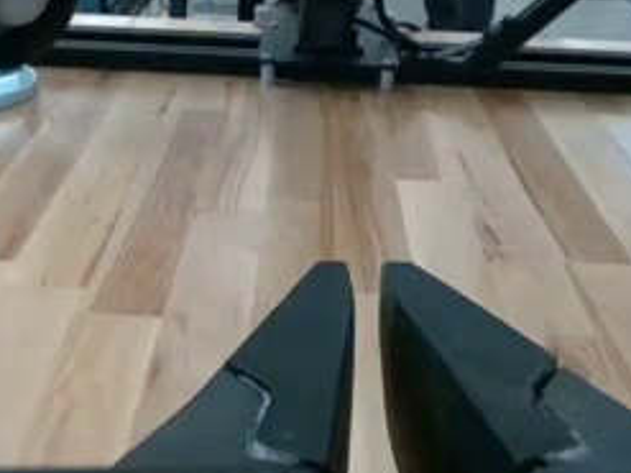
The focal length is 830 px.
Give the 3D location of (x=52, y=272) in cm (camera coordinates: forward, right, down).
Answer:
(45.4, -14.4, 1.9)

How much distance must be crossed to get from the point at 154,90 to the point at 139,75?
0.141 ft

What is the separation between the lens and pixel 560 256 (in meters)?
0.50

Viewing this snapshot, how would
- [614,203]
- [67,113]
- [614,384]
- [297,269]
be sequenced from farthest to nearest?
[67,113], [614,203], [297,269], [614,384]

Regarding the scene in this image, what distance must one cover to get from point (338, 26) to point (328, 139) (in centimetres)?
15.8

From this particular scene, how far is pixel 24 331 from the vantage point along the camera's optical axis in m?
0.41

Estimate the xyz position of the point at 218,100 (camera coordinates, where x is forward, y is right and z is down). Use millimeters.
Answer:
(693, -82, -115)

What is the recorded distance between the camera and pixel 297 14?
812 millimetres

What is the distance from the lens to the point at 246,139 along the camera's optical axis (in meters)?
0.62

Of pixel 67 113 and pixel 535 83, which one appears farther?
pixel 535 83

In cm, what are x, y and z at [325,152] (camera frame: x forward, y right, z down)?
(61.2, 0.7, -6.3)

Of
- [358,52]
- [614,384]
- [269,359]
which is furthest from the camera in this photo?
[358,52]

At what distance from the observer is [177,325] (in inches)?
16.46

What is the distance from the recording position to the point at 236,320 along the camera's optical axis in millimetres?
423

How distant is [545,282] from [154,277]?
0.712ft

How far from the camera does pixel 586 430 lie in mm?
66

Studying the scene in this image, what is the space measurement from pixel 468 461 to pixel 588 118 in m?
0.67

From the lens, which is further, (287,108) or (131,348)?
(287,108)

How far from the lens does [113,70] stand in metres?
0.75

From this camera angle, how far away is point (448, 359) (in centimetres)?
7.9

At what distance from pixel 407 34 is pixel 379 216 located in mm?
343

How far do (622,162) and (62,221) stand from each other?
1.336ft

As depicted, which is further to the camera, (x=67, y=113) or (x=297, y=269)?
(x=67, y=113)
